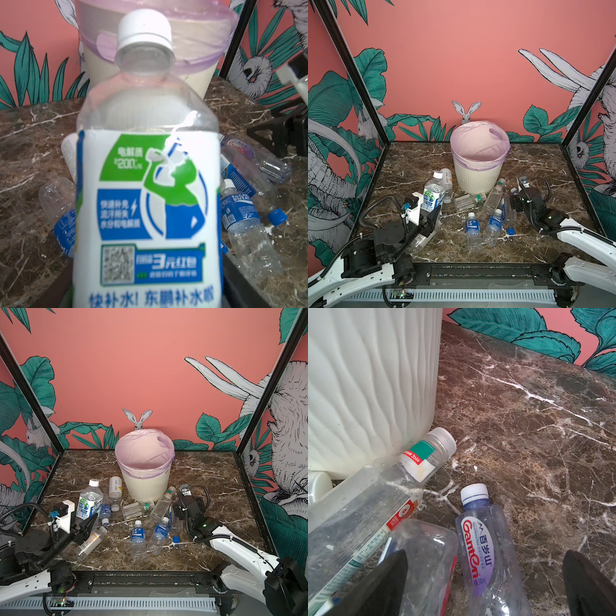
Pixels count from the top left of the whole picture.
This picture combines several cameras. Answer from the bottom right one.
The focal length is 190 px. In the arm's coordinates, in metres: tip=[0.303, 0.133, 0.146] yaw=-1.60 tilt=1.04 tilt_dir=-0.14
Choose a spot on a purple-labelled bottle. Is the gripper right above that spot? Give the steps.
Purple-labelled bottle: pixel (483, 551)
Where the gripper would land: (463, 571)
Gap right in the image ≈ 0.017 m
Gap up in the image ≈ 0.014 m
Image right, in the arm's axes = (cos(yaw), sin(yaw)) = (cos(-1.60), sin(-1.60)) = (-0.029, -1.000)
Image up, in the arm's axes = (-sin(yaw), cos(yaw)) = (1.000, -0.029)
Move = gap right × image right + gap up × image up = 0.017 × (-0.029, -1.000) + 0.014 × (1.000, -0.029) = (0.014, -0.017) m
Goal = tip + move = (0.303, 0.133) + (0.014, -0.017) = (0.317, 0.116) m
Distance to move = √(0.014² + (-0.017)²) = 0.022 m
Lined up (within 0.02 m)? 0.022 ≥ 0.02, so no
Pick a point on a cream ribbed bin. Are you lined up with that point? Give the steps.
Cream ribbed bin: pixel (320, 370)
Where the gripper would land: (463, 571)
Gap right in the image ≈ -0.097 m
Gap up in the image ≈ 0.089 m
Image right, in the arm's axes = (cos(yaw), sin(yaw)) = (cos(-1.60), sin(-1.60)) = (-0.029, -1.000)
Image up, in the arm's axes = (-sin(yaw), cos(yaw)) = (1.000, -0.029)
Move = gap right × image right + gap up × image up = -0.097 × (-0.029, -1.000) + 0.089 × (1.000, -0.029) = (0.092, 0.094) m
Goal = tip + move = (0.303, 0.133) + (0.092, 0.094) = (0.395, 0.227) m
Distance to move = √(0.092² + 0.094²) = 0.132 m
Lined up (within 0.02 m)? 0.132 ≥ 0.02, so no
